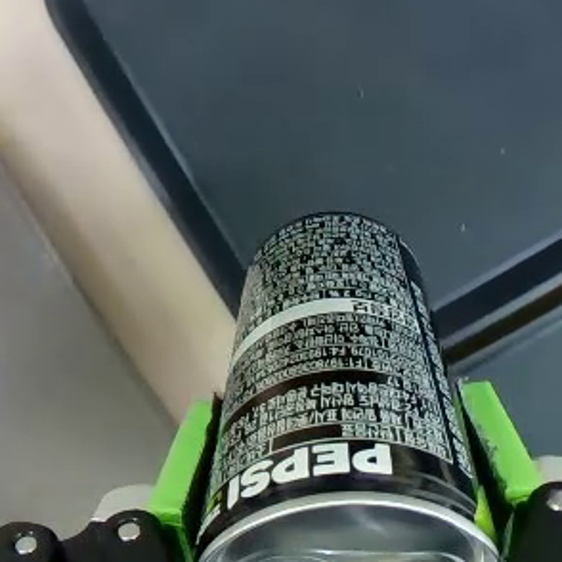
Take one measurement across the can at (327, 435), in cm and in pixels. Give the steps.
True size ~ 4.3 cm
Opposite edges: (217, 442), (463, 427)
Size in the image = sqrt((463 - 217)**2 + (442 - 427)**2) = 246 px
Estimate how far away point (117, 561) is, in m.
0.091
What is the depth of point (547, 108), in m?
0.293
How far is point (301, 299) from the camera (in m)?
0.143
